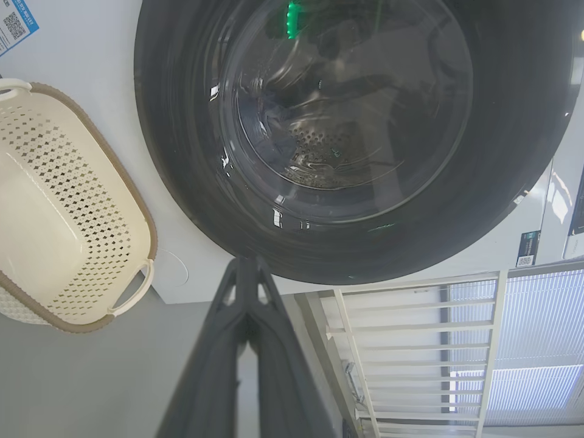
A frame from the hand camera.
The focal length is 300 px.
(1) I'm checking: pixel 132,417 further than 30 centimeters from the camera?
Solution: yes
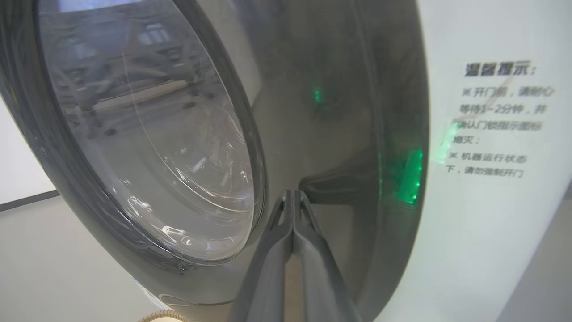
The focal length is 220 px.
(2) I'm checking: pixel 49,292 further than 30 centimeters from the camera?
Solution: yes
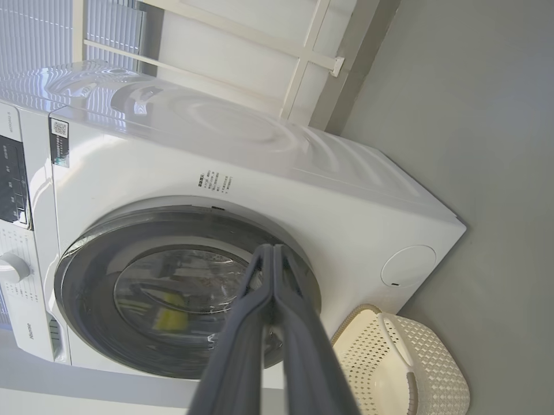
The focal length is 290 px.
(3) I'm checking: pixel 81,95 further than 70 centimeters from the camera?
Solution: no
